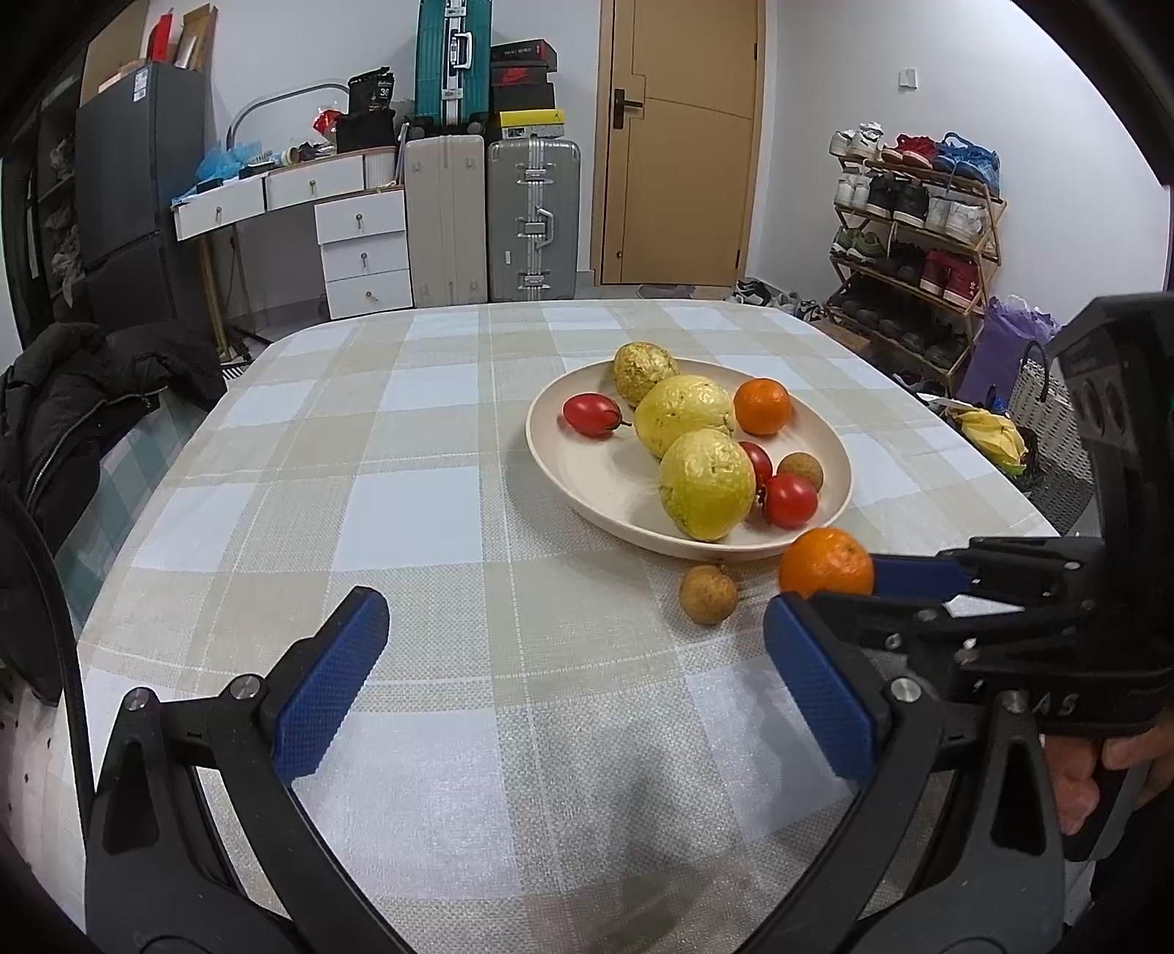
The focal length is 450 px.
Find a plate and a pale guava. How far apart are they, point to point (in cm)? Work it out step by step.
Plate: pixel (605, 481), depth ~ 30.0 cm
Pale guava: pixel (706, 475), depth ~ 23.1 cm
Offset across the image ~ 5.0 cm
Depth offset = 30.0 - 23.1 = 6.9 cm
Straight-line distance = sqrt(offset across the image**2 + depth offset**2) = sqrt(5.0**2 + 6.9**2) = 8.5 cm
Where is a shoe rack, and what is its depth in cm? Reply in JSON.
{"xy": [923, 362], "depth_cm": 142.5}
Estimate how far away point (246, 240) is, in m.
1.67
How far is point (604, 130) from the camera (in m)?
2.00
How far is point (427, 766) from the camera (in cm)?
14.9
